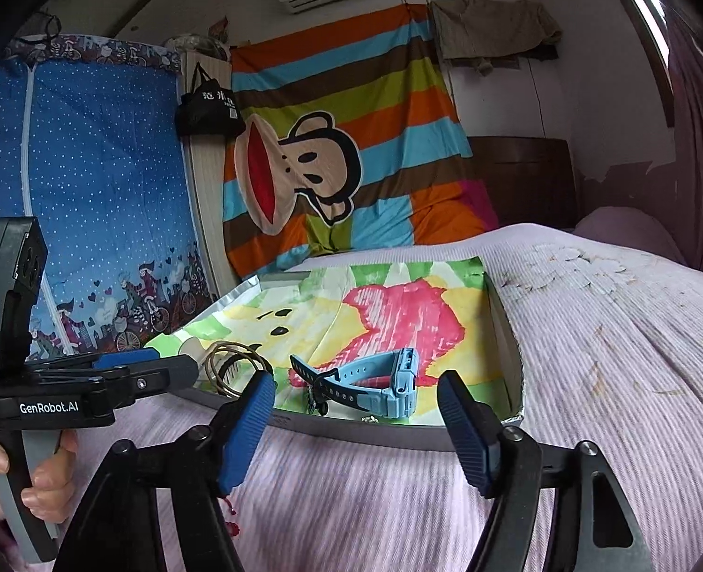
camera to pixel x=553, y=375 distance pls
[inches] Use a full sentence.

Pixel x=553, y=375 appears at a camera distance of 6.9 inches.

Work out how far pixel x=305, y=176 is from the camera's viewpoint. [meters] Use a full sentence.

From the viewpoint of this photo, pixel x=305, y=176 is 1.380 meters away.

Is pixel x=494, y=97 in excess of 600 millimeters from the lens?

yes

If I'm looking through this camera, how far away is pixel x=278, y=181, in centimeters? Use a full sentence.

The range from the camera to pixel x=278, y=181 is 133.4 centimeters.

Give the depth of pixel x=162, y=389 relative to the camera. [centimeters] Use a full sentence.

The distance from the camera to pixel x=162, y=389 is 11.6 centimeters.

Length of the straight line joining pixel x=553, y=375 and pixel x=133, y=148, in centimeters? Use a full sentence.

The vector from pixel x=553, y=375 to pixel x=133, y=148 has a length of 127.0 centimeters.

